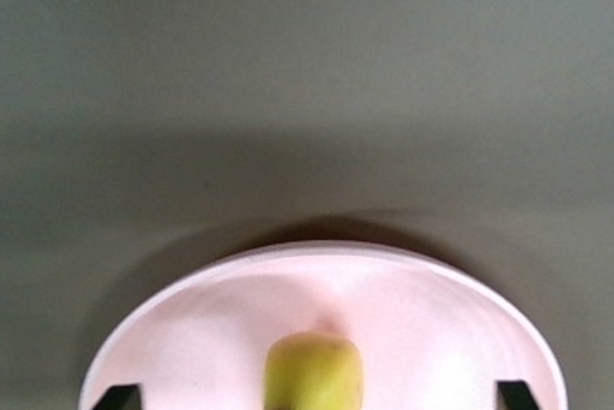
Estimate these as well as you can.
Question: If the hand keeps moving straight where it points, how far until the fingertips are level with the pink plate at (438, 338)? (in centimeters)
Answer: Approx. 10.1 cm.

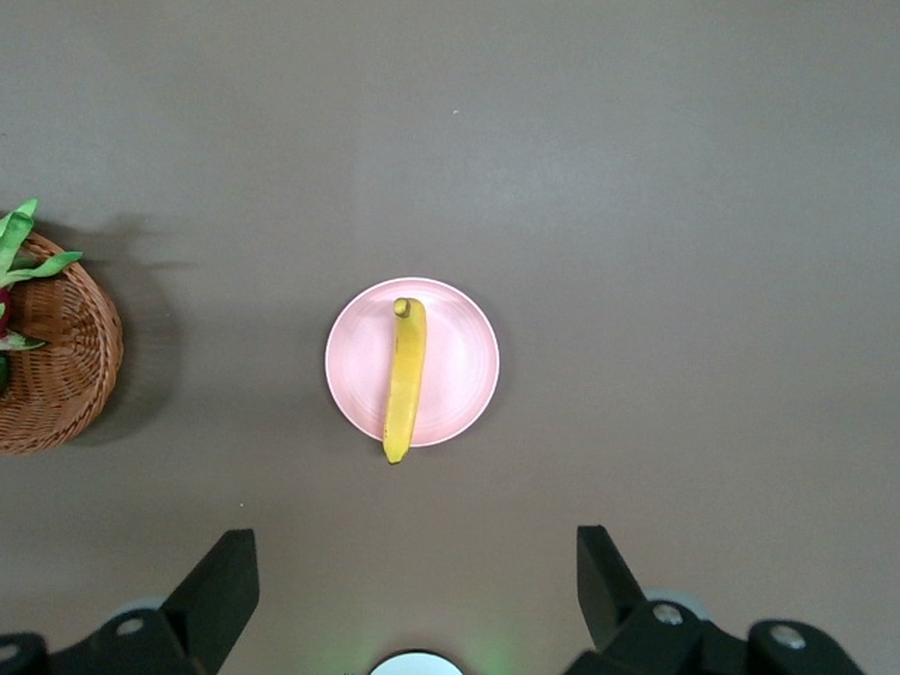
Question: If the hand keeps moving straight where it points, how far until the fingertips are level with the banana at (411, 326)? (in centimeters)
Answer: Approx. 42.5 cm.

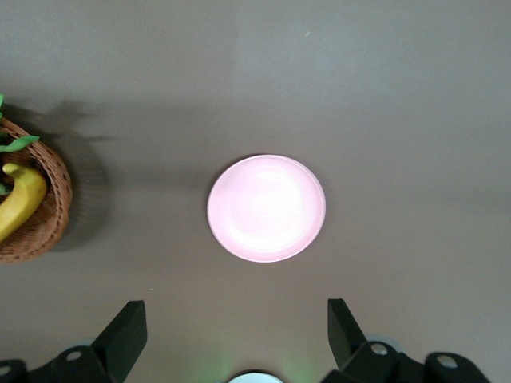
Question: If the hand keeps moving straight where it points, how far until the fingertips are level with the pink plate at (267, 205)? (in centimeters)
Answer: Approx. 37.5 cm.

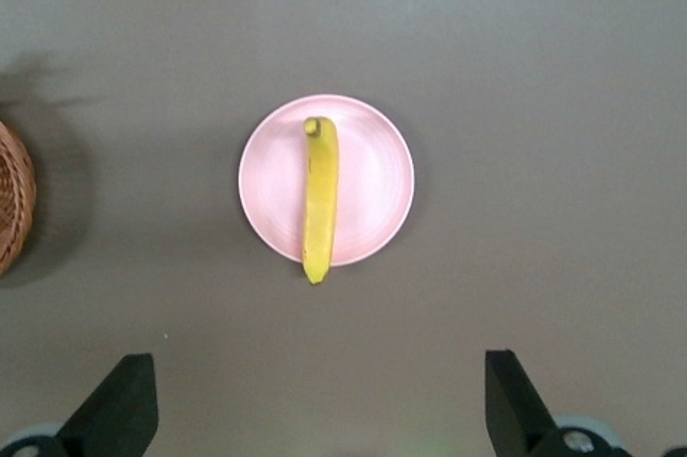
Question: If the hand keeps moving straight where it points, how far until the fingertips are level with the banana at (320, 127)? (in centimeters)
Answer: Approx. 42.4 cm.

